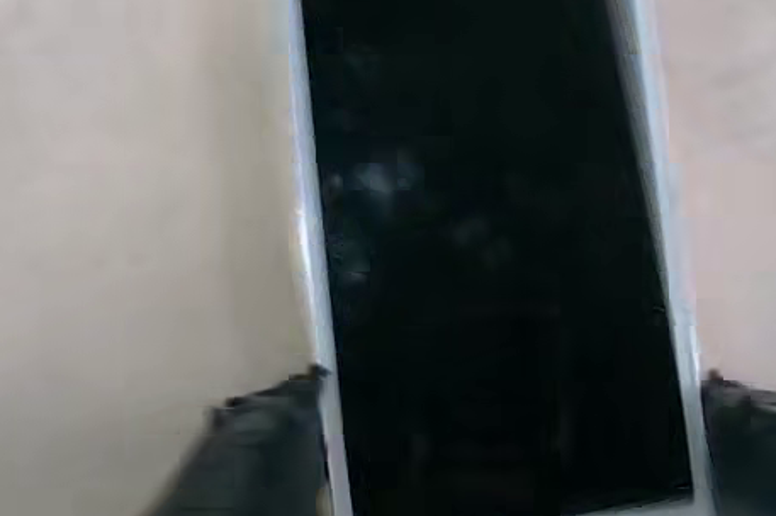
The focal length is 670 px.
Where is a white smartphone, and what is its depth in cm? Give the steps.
Pixel: (593, 487)
Opposite edges: (311, 307), (676, 264)
Size in pixels = √((676 - 311)² + (307 - 264)²) = 368 px
Physical size ≈ 5.2 cm
Depth = focal length · physical size / size in pixels = 670 · 5.2 / 368 = 9.5 cm
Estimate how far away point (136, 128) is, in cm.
10.5
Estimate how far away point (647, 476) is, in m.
0.09
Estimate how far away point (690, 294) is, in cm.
9.5
